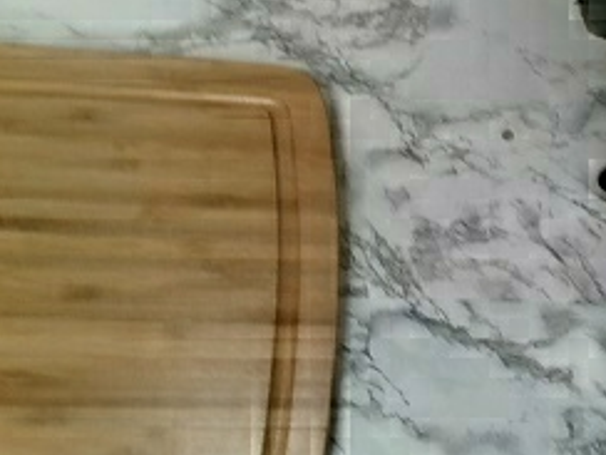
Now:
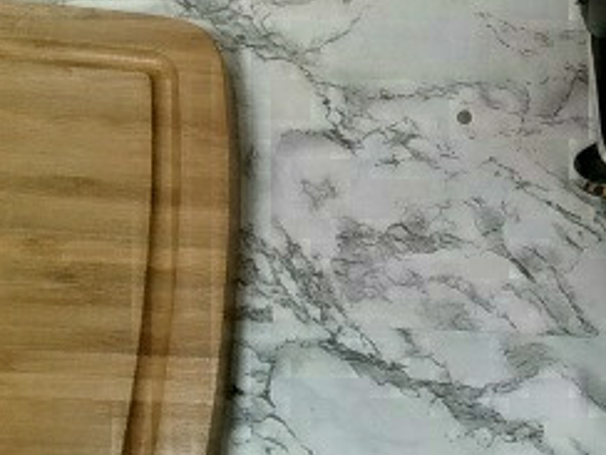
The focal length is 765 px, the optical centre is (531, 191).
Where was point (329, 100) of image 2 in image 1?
[402, 124]
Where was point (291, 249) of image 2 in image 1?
[379, 242]
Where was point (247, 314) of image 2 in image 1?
[349, 292]
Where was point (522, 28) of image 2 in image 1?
[552, 60]
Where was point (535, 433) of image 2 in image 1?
[566, 377]
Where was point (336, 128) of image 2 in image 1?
[408, 146]
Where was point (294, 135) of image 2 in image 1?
[376, 153]
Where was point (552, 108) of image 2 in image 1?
[577, 125]
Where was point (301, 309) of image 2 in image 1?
[389, 287]
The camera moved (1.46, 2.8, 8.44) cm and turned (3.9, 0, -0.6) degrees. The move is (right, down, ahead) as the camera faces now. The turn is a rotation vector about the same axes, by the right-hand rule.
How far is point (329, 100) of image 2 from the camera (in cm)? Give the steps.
Same point in image 1: (402, 124)
Lens distortion: small
Without the rotation = (402, 124) rotated by (-3.9, 0, 0.6) degrees = (403, 175)
Parallax in y = 175 − 100 = 75 px
Pixels from centre = 175 − 191 = -16 px
Depth = (focal length × move down − pixels from centre × move ahead) / parallax = (765 × 2.8 − (-16) × 8.44) / 75 = (2142 − (-135.04)) / 75 = 2277.04 / 75 = 30.4 cm
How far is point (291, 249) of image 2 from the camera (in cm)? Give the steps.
Same point in image 1: (379, 242)
Lens distortion: small
Without the rotation = (379, 242) rotated by (-3.9, 0, 0.6) degrees = (377, 293)
Parallax in x = 377 − 291 = 86 px
Pixels from centre = 377 − 531 = -154 px
Depth = (focal length × move right − pixels from centre × move ahead) / parallax = (765 × 1.46 − (-154) × 8.44) / 86 = (1116.9 − (-1299.76)) / 86 = 2416.66 / 86 = 28.1 cm
